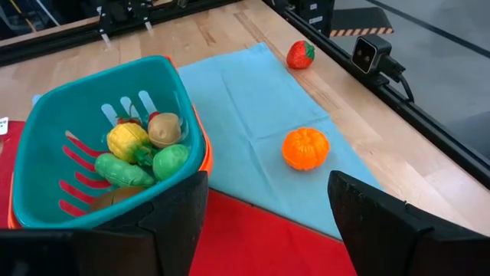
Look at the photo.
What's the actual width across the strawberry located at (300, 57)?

4.4 centimeters.

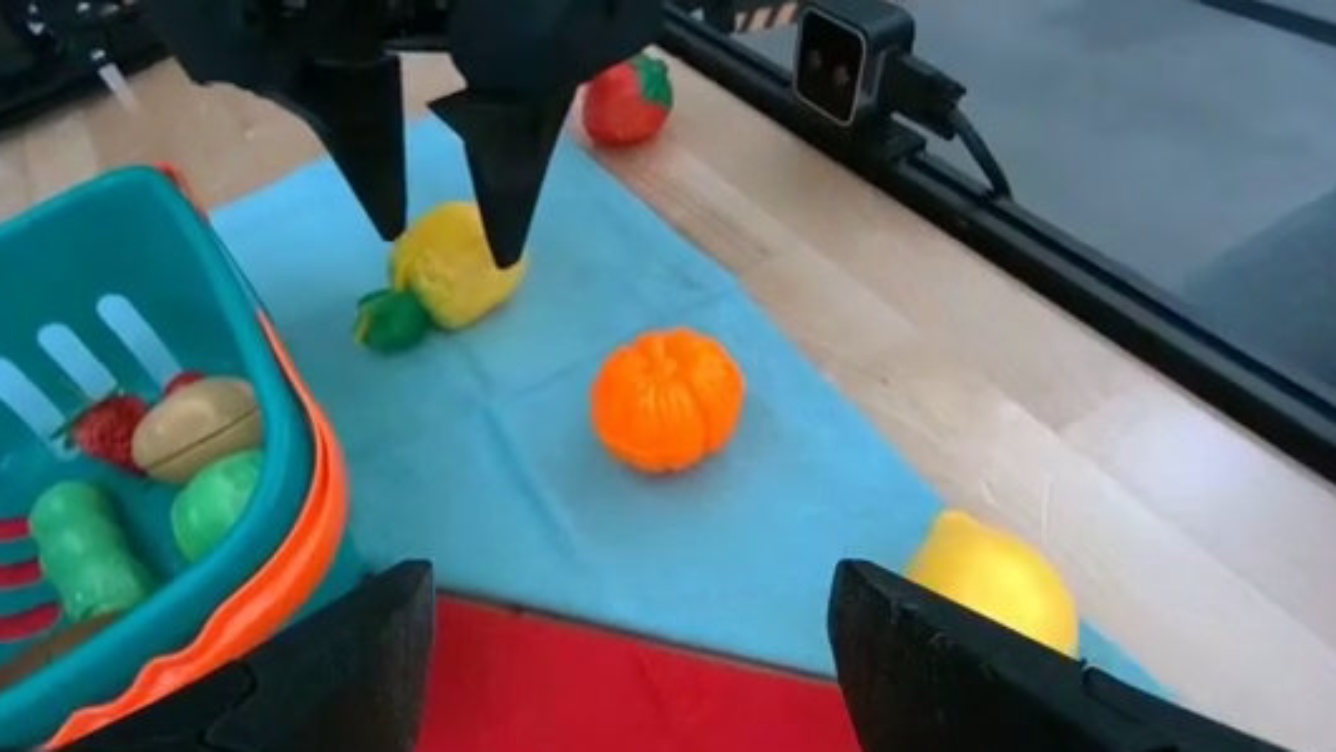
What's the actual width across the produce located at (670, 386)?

5.0 centimeters.

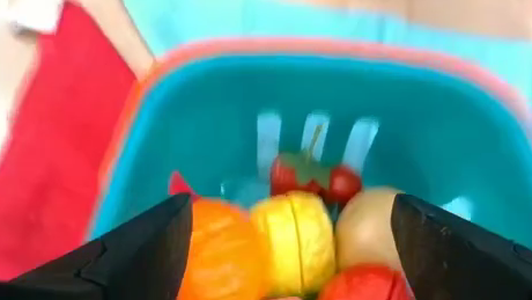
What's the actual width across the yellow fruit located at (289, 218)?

3.3 centimeters.

